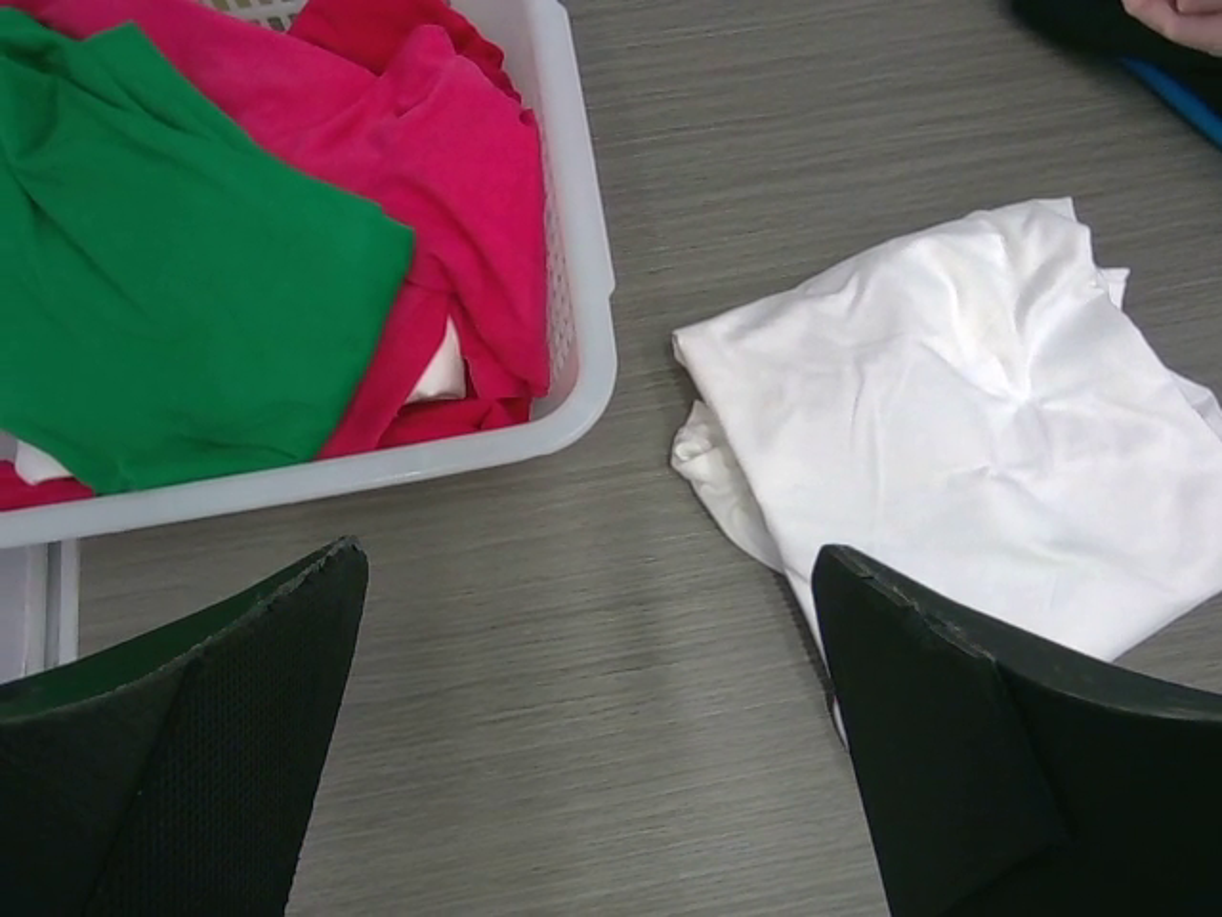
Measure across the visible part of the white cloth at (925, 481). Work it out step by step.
Actual size ≈ 21.5 cm
Opposite edges: (753, 554), (1176, 376)
Size in pixels = √((1176 - 753)² + (554 - 376)²) = 459 px
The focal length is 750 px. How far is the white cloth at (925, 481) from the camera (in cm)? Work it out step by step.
Depth = focal length · actual size / size in pixels = 750 · 21.5 / 459 = 35.1 cm
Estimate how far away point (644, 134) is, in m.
0.433
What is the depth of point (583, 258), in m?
0.298
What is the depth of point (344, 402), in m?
0.314
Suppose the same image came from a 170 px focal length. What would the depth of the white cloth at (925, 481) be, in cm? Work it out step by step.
Depth = focal length · actual size / size in pixels = 170 · 21.5 / 459 = 8.0 cm
